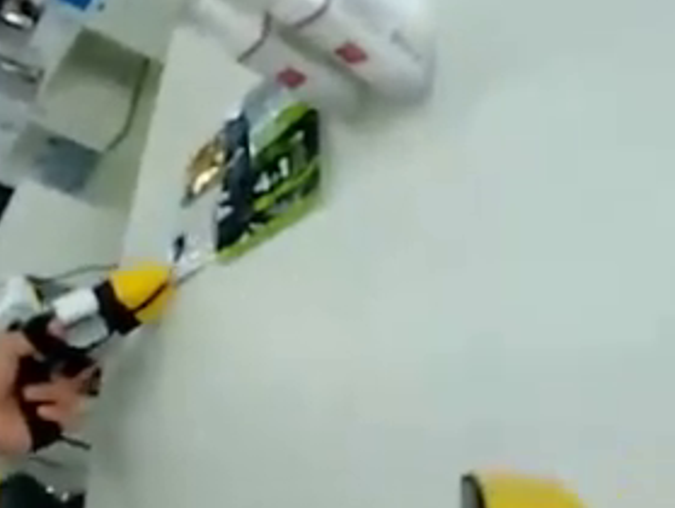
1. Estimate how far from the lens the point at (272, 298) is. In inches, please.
12.4 in.
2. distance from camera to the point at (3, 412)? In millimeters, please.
314 mm.
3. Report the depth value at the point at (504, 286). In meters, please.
0.203 m.
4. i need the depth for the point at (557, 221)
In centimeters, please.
19.4 cm.
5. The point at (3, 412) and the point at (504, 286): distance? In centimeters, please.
35.7 cm.
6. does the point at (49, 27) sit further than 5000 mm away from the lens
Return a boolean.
False
